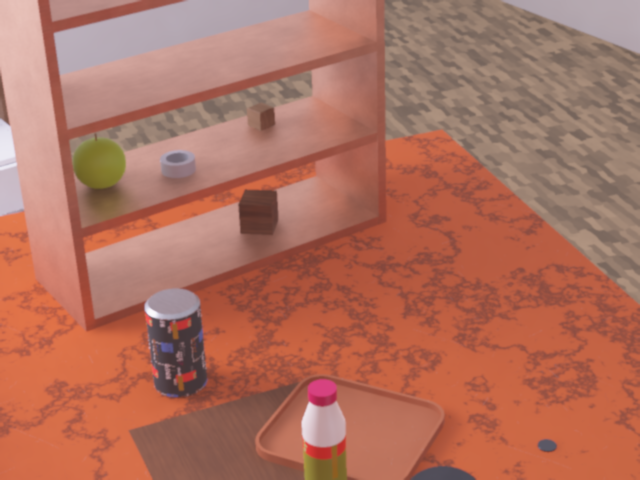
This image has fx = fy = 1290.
camera depth of the cube at pixel (x=258, y=212): 188 cm
greater camera distance (the block at pixel (x=261, y=116), the tray at pixel (x=371, y=427)): The block
farther target (the spot at pixel (x=207, y=246), the spot at pixel (x=435, y=416)): The spot at pixel (x=207, y=246)
the spot at pixel (x=55, y=143) z distance from camera: 159 cm
